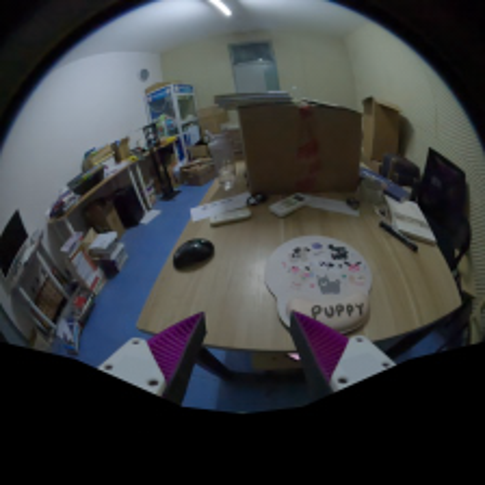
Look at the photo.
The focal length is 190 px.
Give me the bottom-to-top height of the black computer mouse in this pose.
35 millimetres
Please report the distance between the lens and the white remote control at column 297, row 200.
566 millimetres
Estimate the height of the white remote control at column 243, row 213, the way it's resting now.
15 millimetres
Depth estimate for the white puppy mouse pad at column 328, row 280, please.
339 millimetres
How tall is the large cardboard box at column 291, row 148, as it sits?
299 millimetres
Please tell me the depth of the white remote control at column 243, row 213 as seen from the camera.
547 millimetres
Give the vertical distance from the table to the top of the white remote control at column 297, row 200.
19 millimetres
